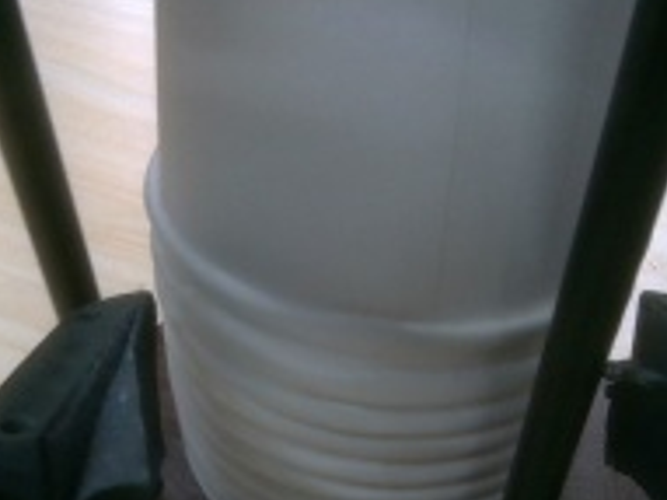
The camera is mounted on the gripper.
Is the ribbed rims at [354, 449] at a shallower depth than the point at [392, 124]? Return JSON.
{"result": false}
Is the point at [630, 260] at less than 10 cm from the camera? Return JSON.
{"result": true}
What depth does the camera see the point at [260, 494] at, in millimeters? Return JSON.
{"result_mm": 97}
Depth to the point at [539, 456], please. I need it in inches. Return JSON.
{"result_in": 3.4}
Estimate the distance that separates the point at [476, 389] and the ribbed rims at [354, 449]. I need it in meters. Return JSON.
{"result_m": 0.017}
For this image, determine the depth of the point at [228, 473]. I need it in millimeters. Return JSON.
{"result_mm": 99}
